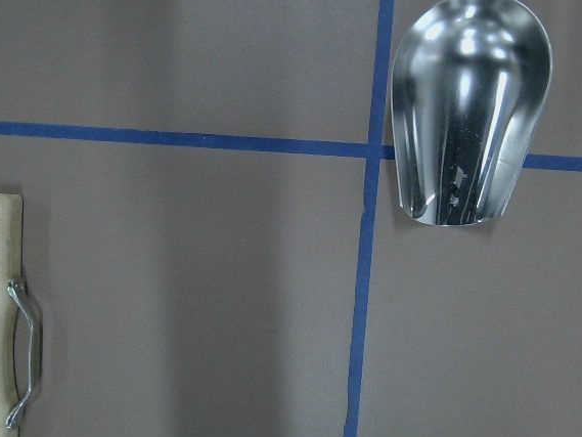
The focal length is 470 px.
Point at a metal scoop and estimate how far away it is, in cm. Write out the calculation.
Location: (474, 60)
Edge pixels: (392, 82), (534, 129)
Apparent span = sqrt((534 - 392)^2 + (129 - 82)^2) = 150 px
Actual span ≈ 9.4 cm
Depth = focal length * actual span / apparent span = 470 * 9.4 / 150 = 29.5 cm
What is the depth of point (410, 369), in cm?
35.0
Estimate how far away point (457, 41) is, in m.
0.287
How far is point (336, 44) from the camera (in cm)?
33.4
